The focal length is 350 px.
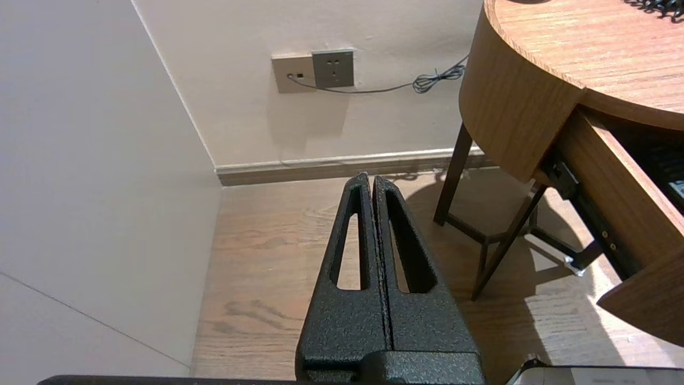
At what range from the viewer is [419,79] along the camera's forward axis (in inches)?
30.87

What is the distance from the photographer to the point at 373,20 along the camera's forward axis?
0.667m

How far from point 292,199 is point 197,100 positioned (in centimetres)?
35.2

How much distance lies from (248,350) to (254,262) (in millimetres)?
210

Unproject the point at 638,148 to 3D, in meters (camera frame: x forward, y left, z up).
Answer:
(0.409, -0.352, 0.057)

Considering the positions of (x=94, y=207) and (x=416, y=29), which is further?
(x=416, y=29)

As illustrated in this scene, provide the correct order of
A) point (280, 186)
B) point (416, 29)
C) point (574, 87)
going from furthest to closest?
point (280, 186)
point (416, 29)
point (574, 87)

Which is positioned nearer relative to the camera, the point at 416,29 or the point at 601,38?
the point at 601,38

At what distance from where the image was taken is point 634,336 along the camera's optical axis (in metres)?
0.732

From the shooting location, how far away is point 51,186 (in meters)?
0.400

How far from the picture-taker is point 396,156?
97.9 centimetres

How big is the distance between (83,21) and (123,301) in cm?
40.3

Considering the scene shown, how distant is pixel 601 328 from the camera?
0.746m

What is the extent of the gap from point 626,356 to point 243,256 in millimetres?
873

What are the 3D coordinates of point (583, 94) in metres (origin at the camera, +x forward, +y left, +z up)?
(0.360, -0.252, 0.107)

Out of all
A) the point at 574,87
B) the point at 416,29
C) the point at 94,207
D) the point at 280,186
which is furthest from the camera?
the point at 280,186

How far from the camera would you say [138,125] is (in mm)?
593

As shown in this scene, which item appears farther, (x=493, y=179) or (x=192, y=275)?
(x=493, y=179)

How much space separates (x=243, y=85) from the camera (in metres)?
0.761

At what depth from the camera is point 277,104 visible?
0.807 m

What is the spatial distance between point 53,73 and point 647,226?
2.192 ft

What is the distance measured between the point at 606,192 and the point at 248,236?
2.516 ft

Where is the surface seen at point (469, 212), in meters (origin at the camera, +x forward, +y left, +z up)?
(0.951, -0.347, -0.041)
